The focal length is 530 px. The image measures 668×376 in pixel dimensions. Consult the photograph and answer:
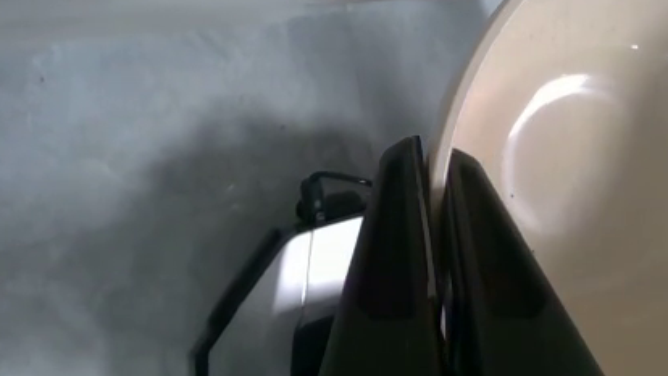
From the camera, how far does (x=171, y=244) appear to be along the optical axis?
74.2 centimetres

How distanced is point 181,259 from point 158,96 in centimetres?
22.2

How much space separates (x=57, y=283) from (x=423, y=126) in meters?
0.550

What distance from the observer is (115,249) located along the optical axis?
28.38 inches

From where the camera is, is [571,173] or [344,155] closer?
[571,173]

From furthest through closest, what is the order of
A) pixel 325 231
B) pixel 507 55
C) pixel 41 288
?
pixel 41 288, pixel 325 231, pixel 507 55

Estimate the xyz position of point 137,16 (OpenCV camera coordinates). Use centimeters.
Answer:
(-17.7, -15.7, 49.8)

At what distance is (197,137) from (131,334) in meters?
0.282

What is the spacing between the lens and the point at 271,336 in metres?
0.551

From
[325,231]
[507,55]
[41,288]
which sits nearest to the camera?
[507,55]

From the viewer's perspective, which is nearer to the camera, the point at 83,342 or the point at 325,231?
the point at 325,231

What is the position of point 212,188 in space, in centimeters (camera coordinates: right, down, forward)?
(-16.6, -0.1, 74.8)

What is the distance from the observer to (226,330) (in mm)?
551

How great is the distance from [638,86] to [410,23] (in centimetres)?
67.0

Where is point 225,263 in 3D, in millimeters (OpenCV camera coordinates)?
(-152, 107, 768)

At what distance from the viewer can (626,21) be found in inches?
5.57

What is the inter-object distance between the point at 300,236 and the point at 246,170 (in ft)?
0.789

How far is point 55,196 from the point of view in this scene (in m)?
0.689

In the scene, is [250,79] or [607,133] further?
[250,79]

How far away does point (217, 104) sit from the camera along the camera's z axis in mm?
734

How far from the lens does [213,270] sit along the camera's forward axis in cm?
76.5

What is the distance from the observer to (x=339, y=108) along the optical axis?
78.1 cm
